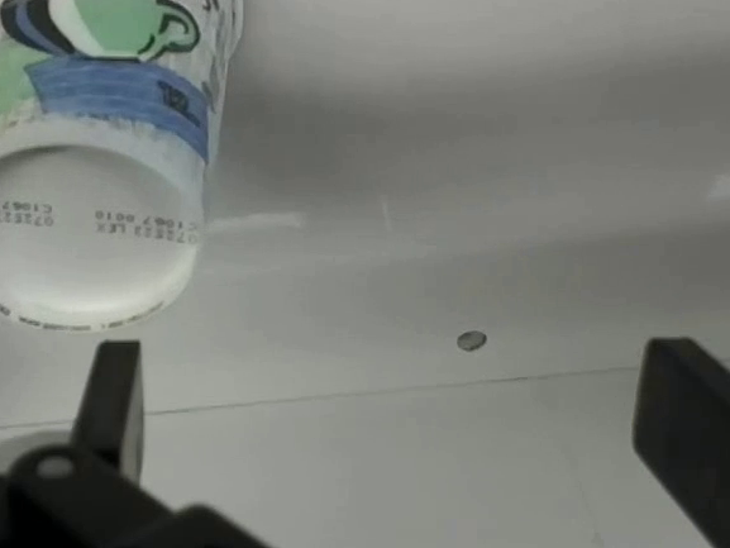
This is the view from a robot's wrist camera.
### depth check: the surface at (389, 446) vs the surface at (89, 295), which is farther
the surface at (389, 446)

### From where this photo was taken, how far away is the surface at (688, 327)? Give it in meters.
0.467 meters

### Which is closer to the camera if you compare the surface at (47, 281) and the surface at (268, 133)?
the surface at (47, 281)

